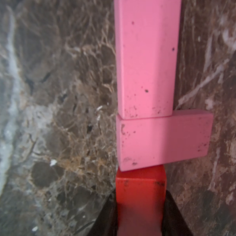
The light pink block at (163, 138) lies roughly 4.6 cm from the fingertips.
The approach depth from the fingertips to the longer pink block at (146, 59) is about 0.7 cm.
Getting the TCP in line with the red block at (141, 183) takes 0.1 cm to the right and 2.4 cm up.
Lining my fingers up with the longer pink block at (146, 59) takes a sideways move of 0.4 cm to the right.
